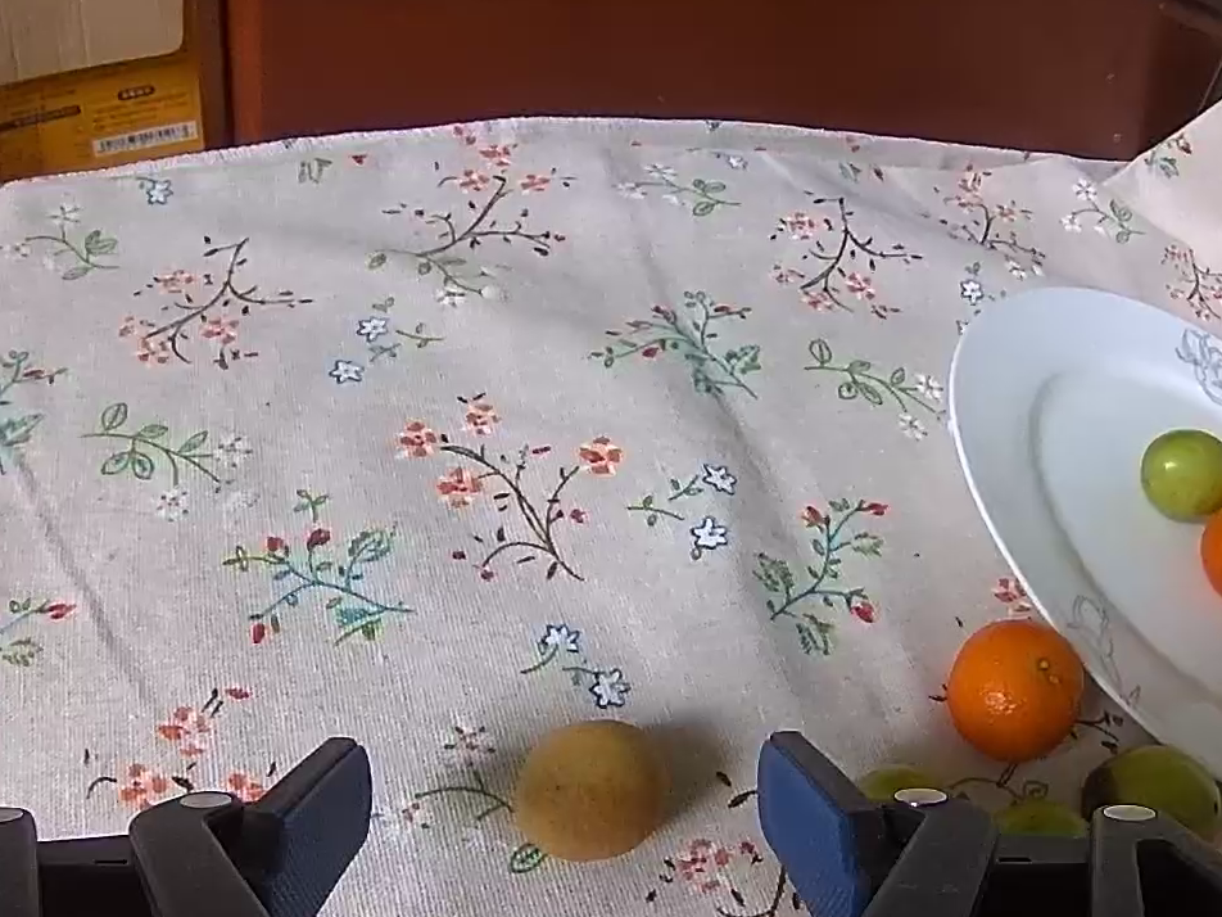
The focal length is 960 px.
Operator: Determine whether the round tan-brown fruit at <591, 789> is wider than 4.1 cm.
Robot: No.
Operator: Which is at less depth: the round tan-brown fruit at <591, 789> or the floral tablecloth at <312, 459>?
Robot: round tan-brown fruit
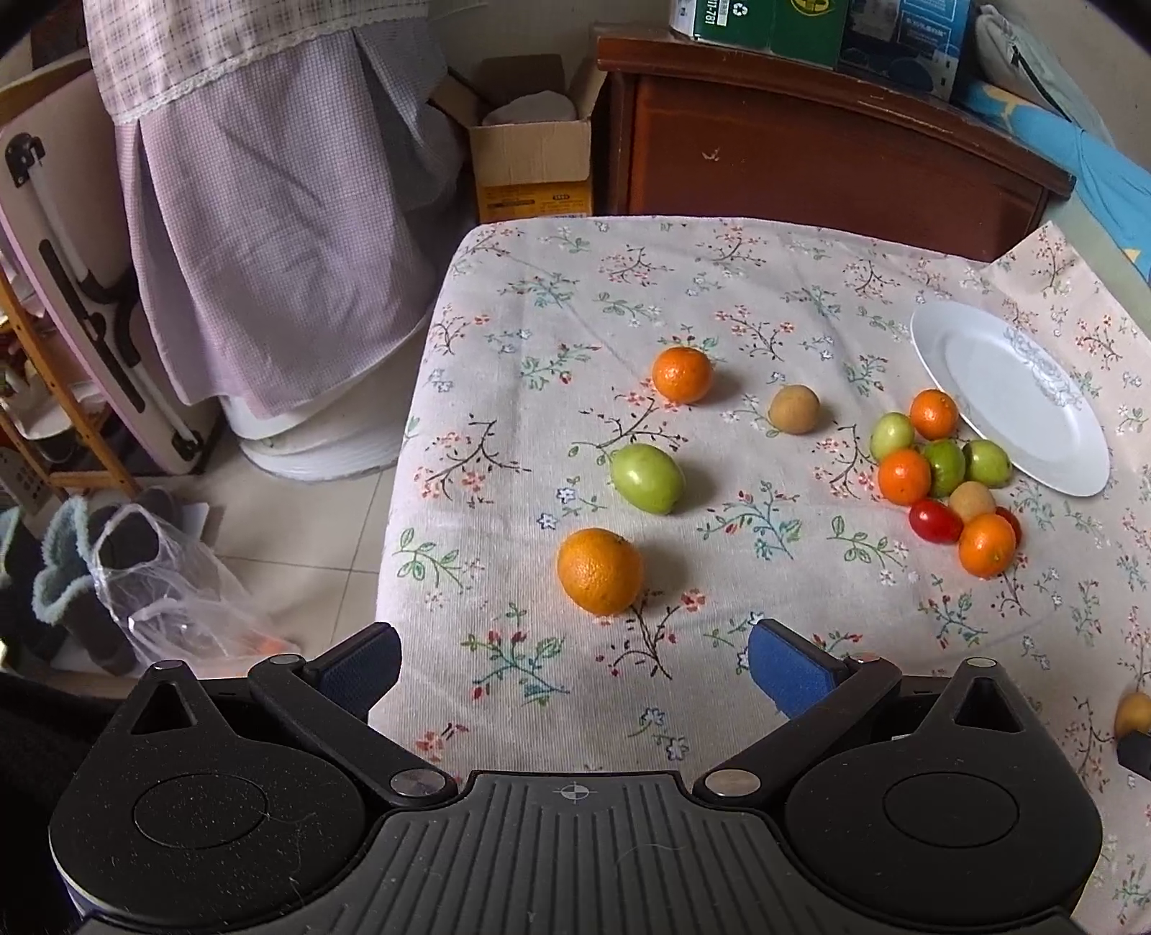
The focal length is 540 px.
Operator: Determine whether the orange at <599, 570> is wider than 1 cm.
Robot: Yes.
